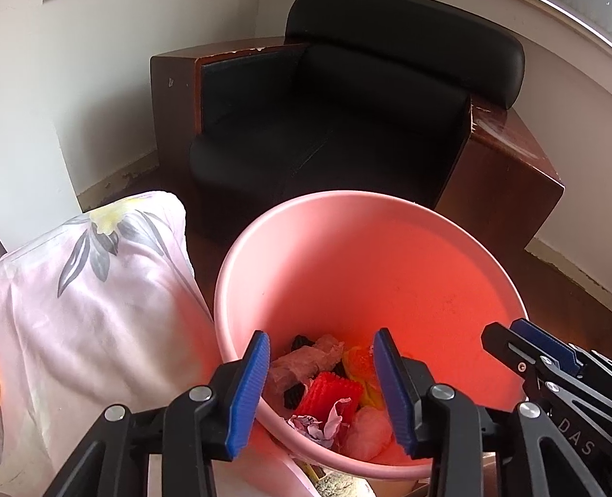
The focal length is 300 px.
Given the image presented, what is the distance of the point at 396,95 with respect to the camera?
772mm

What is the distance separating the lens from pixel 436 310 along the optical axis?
0.273 metres

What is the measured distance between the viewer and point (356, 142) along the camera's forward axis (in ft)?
2.286

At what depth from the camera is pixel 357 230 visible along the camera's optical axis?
0.876 feet

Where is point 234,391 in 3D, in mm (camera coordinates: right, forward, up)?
(-22, 80, -42)

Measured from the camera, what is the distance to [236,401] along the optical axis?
76mm

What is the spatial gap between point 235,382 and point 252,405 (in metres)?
0.011

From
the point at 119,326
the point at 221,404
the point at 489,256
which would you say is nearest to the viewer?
the point at 221,404

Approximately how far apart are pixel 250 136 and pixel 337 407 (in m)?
0.587

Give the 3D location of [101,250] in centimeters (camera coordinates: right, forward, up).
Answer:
(-17.4, 20.9, 0.0)

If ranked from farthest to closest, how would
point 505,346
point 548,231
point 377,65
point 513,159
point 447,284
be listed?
point 548,231 → point 377,65 → point 513,159 → point 447,284 → point 505,346

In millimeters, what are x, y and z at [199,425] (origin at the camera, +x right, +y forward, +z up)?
(-29, 65, -46)

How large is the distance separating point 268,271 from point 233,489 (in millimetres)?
163

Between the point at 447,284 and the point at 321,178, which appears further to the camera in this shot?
the point at 321,178

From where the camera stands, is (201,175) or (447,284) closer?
(447,284)

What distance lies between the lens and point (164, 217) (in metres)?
0.257

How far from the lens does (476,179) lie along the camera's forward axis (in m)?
0.391

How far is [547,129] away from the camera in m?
0.749

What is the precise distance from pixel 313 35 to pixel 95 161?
2.902ft

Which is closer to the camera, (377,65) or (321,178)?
(321,178)

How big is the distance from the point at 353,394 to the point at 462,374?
0.114 m

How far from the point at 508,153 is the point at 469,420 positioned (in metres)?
0.421

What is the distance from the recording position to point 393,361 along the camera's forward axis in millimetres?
91
